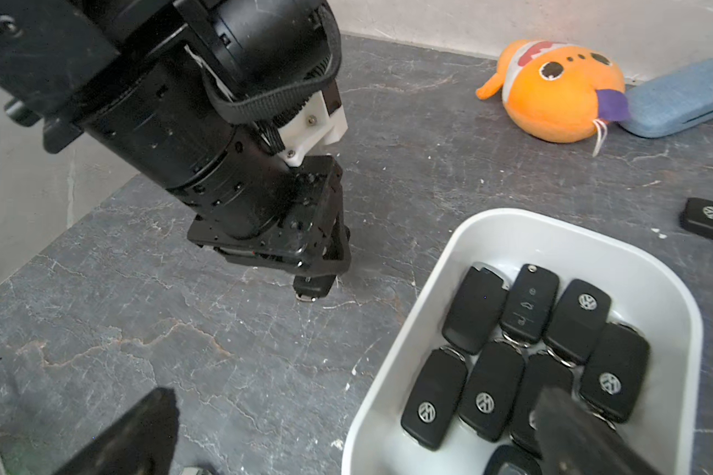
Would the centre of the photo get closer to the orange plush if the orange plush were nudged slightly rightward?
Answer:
no
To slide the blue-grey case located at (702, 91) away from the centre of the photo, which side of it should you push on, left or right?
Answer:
left
